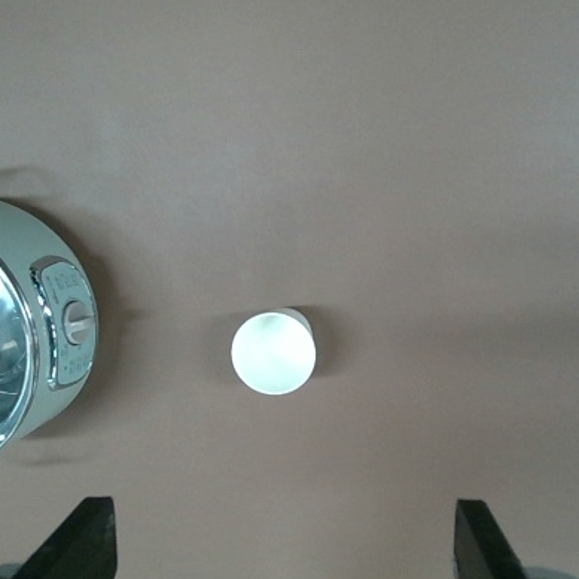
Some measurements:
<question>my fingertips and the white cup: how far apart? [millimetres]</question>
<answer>360 millimeters</answer>
